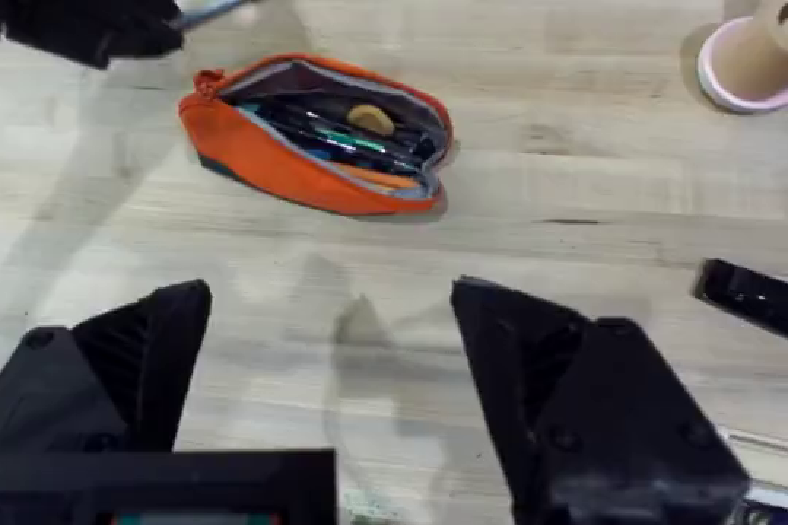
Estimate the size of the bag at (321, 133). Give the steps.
Real size ~ 20.8 cm
Opposite edges: (186, 97), (437, 164)
Size in pixels = sqrt((437 - 186)**2 + (164 - 97)**2) = 260 px
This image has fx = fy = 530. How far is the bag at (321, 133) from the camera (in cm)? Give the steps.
Depth = focal length * real size / size in pixels = 530 * 20.8 / 260 = 42.4 cm
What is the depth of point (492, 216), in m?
0.461
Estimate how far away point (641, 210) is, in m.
0.446
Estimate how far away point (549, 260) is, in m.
0.450
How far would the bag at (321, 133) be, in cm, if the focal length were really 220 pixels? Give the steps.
Depth = focal length * real size / size in pixels = 220 * 20.8 / 260 = 17.6 cm
